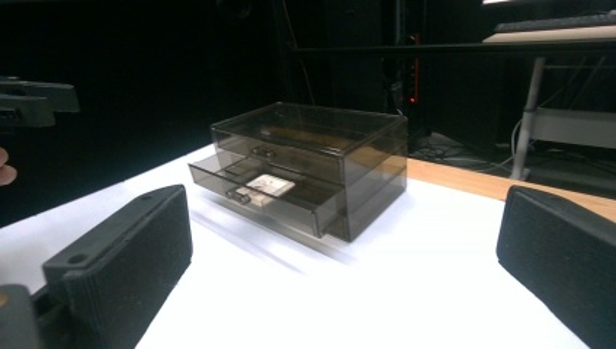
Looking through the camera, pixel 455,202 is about 0.394m away.
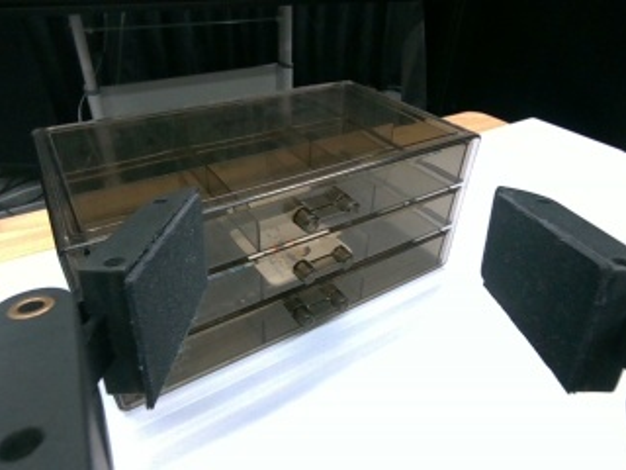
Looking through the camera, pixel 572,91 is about 1.047m away.
